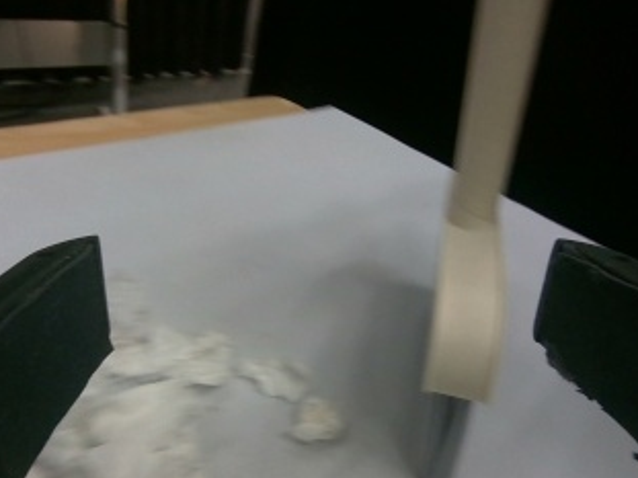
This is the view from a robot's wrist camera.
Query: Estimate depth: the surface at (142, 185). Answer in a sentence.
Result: The z-distance from the camera to the surface at (142, 185) is 33.4 cm.
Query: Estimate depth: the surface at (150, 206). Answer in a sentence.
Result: The z-distance from the camera to the surface at (150, 206) is 31.4 cm.
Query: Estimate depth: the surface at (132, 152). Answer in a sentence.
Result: The z-distance from the camera to the surface at (132, 152) is 37.1 cm.
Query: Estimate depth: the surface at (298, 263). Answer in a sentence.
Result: The z-distance from the camera to the surface at (298, 263) is 30.5 cm.
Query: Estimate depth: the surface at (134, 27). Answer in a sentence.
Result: The z-distance from the camera to the surface at (134, 27) is 190.3 cm.
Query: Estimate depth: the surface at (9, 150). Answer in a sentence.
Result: The z-distance from the camera to the surface at (9, 150) is 36.2 cm.
